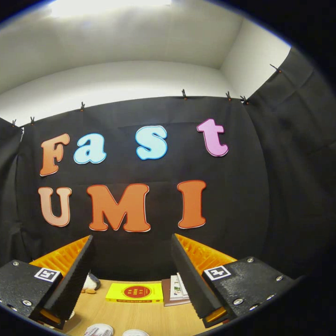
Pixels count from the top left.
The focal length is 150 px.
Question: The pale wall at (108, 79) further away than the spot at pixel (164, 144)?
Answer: Yep

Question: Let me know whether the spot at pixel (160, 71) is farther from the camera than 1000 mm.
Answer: Yep

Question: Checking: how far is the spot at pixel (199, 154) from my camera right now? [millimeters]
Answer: 904

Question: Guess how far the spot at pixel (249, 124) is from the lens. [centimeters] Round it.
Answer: 101

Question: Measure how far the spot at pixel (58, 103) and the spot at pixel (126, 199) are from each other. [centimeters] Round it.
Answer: 150

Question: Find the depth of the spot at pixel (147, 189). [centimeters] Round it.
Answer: 82

